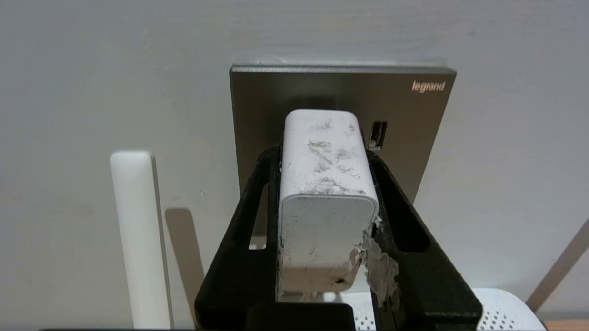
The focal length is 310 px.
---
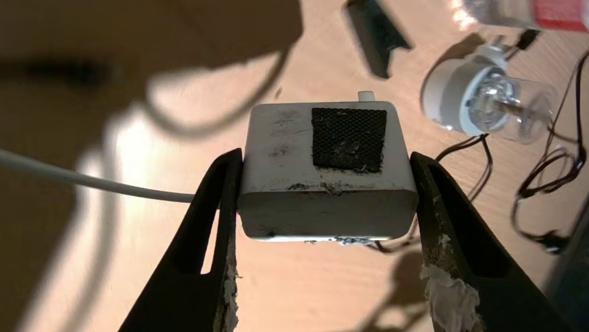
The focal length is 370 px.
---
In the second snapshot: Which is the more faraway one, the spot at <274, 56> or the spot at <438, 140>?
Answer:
The spot at <438, 140>
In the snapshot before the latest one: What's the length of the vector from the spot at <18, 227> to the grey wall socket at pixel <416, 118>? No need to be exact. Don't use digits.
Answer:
Eight inches
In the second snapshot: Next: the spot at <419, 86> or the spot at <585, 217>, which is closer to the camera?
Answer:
The spot at <419, 86>
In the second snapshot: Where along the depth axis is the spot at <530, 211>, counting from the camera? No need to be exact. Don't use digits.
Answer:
Twenty-one inches
